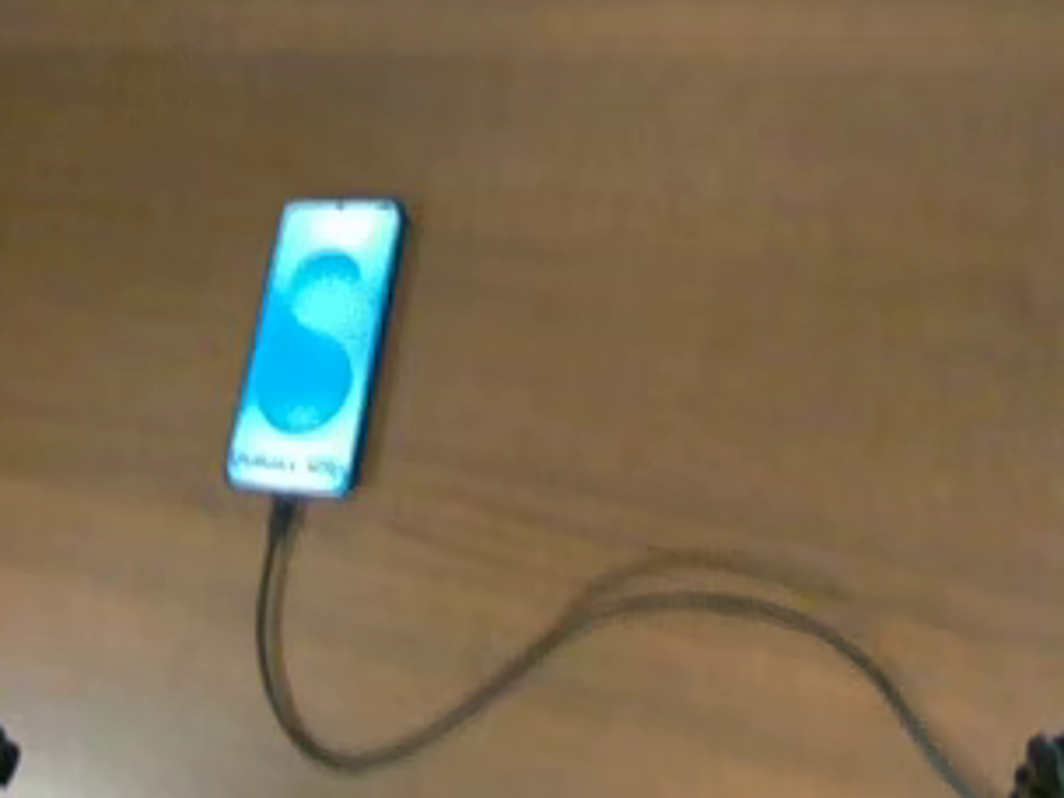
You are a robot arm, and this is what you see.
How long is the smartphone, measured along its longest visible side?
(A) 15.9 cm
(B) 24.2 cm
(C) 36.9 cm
(A) 15.9 cm
